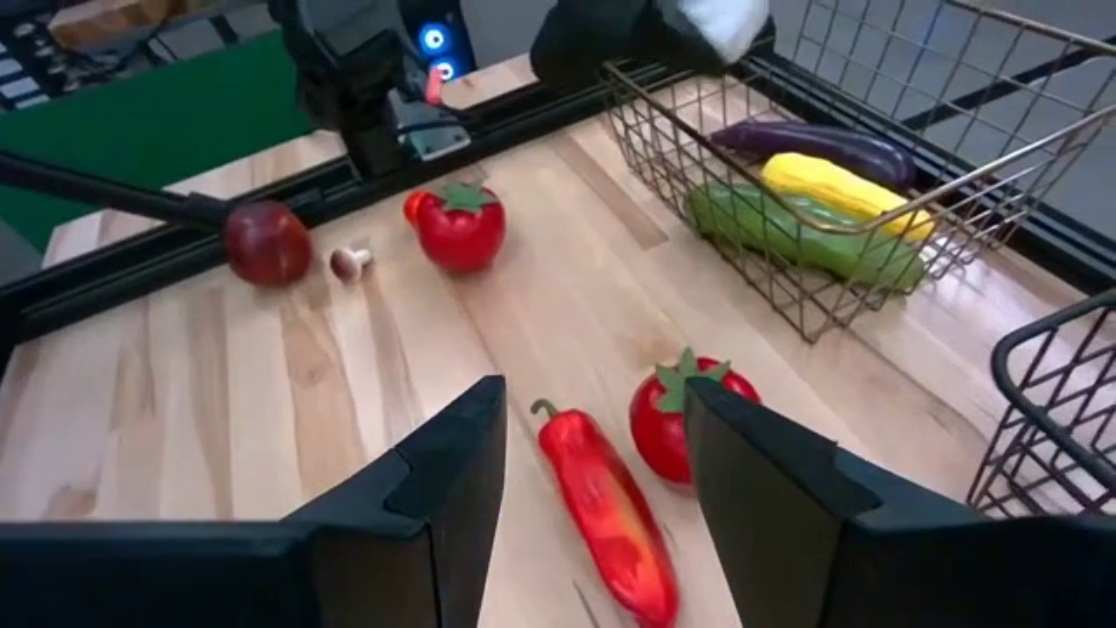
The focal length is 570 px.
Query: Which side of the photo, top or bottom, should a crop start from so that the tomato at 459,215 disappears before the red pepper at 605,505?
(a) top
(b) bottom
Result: a
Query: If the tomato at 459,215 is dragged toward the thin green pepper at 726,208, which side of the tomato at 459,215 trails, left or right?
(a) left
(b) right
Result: a
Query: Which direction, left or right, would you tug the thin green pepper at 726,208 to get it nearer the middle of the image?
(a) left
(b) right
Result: a
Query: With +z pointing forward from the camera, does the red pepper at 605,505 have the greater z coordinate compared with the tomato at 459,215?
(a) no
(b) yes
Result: a
